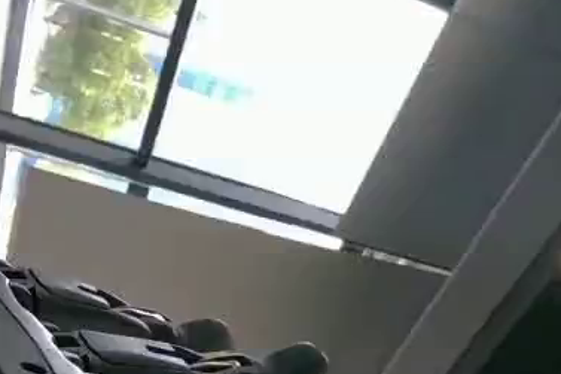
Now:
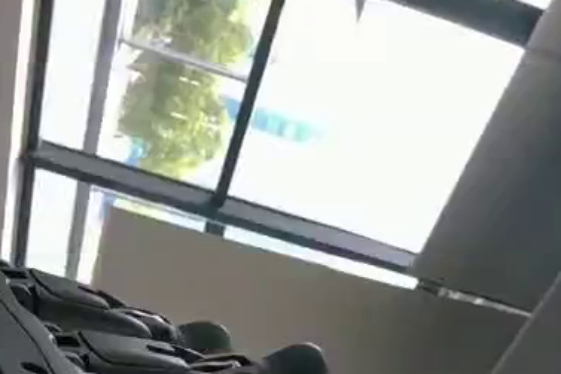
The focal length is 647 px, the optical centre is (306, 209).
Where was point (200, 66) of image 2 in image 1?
[123, 21]
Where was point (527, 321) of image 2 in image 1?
[447, 279]
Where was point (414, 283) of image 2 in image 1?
[338, 244]
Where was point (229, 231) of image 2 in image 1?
[153, 193]
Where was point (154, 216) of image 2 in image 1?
[74, 177]
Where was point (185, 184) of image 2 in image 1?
[107, 143]
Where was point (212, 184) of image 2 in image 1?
[135, 143]
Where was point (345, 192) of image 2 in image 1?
[272, 154]
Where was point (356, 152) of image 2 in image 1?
[283, 114]
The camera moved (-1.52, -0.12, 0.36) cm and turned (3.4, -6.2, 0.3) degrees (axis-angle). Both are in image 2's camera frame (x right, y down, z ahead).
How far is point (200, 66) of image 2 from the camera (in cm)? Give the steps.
Match in image 1: (123, 21)
Lens distortion: small
Without the rotation = (123, 21) rotated by (-3.4, 6.2, -0.3) degrees = (198, 67)
Shift in x = 198 − 200 = -2 px, too small to triangulate
Depth ≈ 328.5 cm
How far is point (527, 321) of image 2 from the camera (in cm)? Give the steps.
Match in image 1: (447, 279)
Lens distortion: small
Without the rotation = (447, 279) rotated by (-3.4, 6.2, -0.3) degrees = (524, 320)
Shift in x = 524 − 527 = -3 px, too small to triangulate
Depth ≈ 360.2 cm
